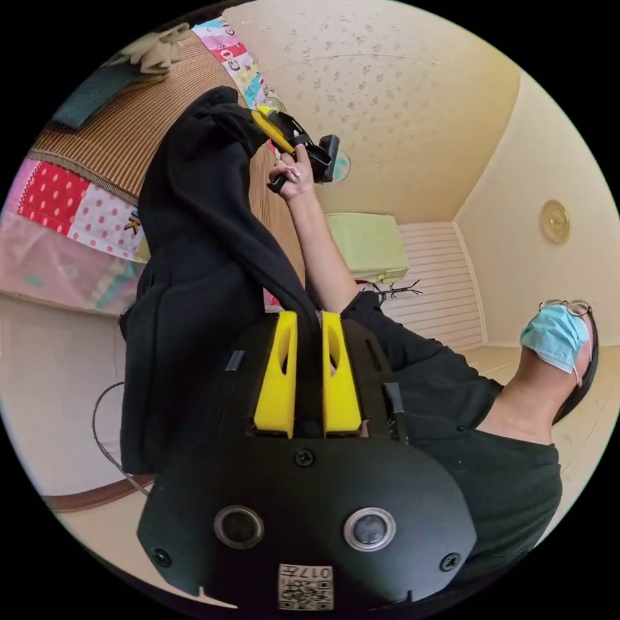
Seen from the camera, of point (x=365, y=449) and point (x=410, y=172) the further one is point (x=410, y=172).
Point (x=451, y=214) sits 2.32 metres from the camera.
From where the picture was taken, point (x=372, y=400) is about 0.07 metres away.
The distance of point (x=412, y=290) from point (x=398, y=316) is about 0.47 metres.
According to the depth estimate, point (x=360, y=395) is 0.07 metres from the camera.
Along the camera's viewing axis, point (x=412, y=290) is 2.56 metres out.
